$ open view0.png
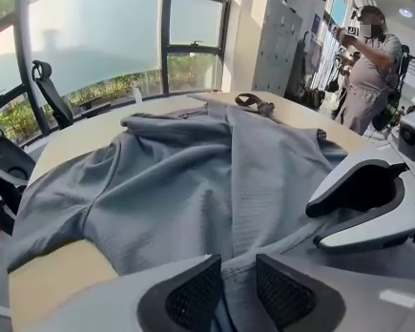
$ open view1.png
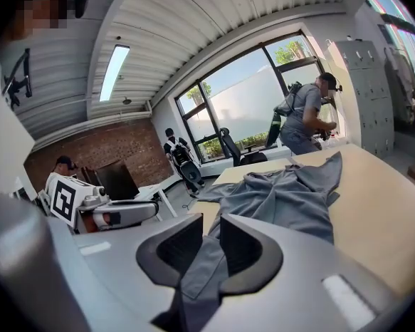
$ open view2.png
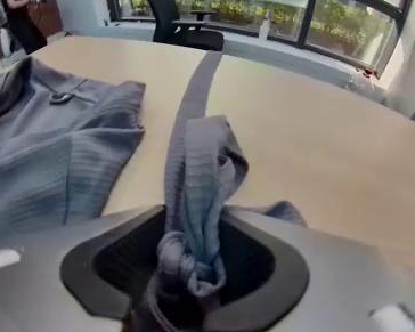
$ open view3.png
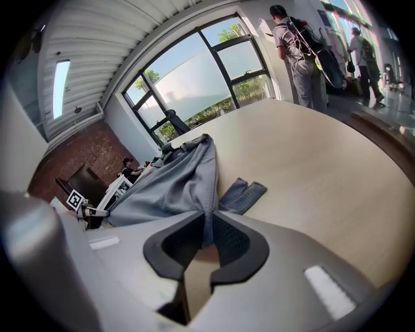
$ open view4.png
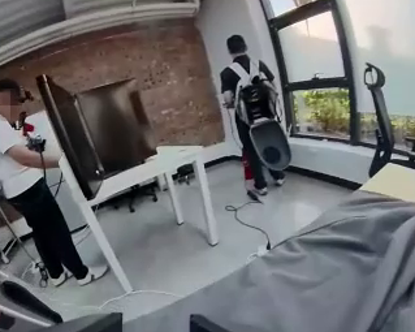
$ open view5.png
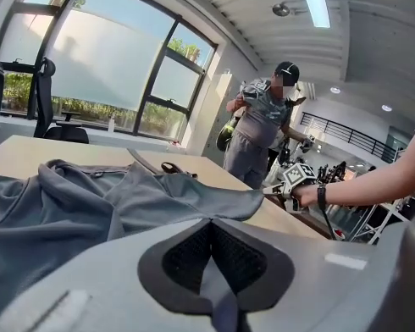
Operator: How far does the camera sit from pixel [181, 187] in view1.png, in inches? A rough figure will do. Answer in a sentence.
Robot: I'd estimate 126 inches.
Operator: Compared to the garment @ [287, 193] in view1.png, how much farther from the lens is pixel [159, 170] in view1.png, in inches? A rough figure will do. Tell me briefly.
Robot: Just about 116 inches.
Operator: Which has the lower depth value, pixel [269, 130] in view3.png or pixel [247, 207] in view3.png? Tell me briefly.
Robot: Pixel [247, 207] in view3.png, by the look of it.
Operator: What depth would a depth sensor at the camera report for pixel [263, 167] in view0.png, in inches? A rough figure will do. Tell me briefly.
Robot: Around 7 inches.
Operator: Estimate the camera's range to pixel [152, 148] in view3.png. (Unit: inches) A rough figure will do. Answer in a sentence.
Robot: The camera is 106 inches from pixel [152, 148] in view3.png.
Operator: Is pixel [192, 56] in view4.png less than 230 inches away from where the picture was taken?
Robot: yes
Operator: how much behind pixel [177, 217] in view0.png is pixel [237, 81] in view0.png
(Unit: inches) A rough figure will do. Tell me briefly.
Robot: Close to 71 inches.
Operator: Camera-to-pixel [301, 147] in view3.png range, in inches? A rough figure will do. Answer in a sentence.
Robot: It's roughly 7 inches from the lens.
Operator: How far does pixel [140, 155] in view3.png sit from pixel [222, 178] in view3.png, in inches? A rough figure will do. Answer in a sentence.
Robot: I'd say 142 inches.
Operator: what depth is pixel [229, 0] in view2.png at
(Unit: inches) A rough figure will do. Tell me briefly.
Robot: Depth: 49 inches.
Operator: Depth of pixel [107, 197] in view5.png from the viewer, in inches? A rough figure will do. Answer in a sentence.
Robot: It's 9 inches away.
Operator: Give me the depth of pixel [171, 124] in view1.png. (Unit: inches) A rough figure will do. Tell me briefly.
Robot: Maybe 114 inches.
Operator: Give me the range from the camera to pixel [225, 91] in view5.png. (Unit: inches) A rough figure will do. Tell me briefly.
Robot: 69 inches from the camera.
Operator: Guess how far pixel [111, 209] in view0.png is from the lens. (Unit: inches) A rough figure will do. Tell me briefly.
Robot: Estimated at 6 inches.
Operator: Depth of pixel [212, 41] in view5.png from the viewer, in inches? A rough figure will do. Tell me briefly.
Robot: Looks like 72 inches.
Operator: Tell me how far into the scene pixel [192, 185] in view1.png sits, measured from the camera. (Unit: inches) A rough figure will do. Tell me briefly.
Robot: About 91 inches.
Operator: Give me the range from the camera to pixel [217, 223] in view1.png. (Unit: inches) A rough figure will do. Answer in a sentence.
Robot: I'd say 14 inches.
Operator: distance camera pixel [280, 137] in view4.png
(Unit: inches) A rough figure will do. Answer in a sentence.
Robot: It's about 71 inches away.
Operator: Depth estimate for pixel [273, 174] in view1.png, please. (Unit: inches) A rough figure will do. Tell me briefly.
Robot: 21 inches, roughly.
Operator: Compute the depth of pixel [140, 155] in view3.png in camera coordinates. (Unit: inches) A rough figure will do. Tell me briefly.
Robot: About 114 inches.
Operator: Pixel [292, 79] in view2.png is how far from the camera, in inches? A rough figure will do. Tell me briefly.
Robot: Roughly 9 inches.
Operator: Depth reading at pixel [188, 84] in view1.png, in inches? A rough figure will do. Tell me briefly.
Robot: Approximately 91 inches.
